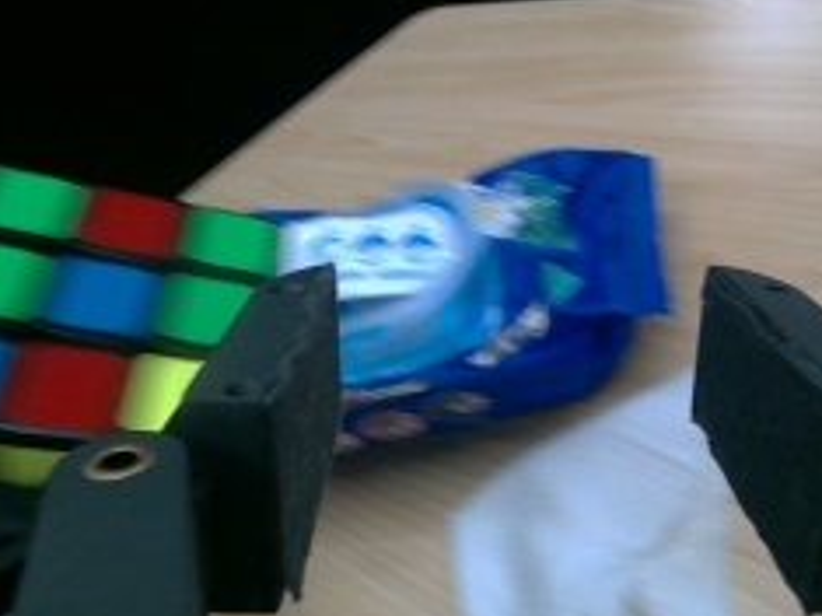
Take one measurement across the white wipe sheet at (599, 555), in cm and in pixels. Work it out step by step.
True size ≈ 8.1 cm
Edge pixels: (457, 581), (729, 532)
Size in pixels = √((729 - 457)² + (581 - 532)²) = 276 px
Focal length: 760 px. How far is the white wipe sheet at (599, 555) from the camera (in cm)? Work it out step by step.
Depth = focal length · true size / size in pixels = 760 · 8.1 / 276 = 22.3 cm
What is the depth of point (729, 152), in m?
0.346
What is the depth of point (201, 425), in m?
0.070
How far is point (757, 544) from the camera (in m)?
0.207
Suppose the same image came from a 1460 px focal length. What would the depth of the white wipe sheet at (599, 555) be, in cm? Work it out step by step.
Depth = focal length · true size / size in pixels = 1460 · 8.1 / 276 = 42.8 cm
